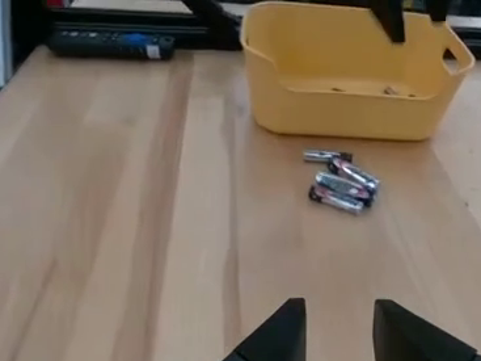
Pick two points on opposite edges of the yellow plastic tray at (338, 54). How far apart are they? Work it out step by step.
True span ≈ 18.1 cm
Edges: (245, 64), (461, 81)
Span in pixels = √((461 - 245)² + (81 - 64)²) = 217 px
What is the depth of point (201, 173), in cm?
34.6
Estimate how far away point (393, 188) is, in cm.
35.4
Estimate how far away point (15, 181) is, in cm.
32.0
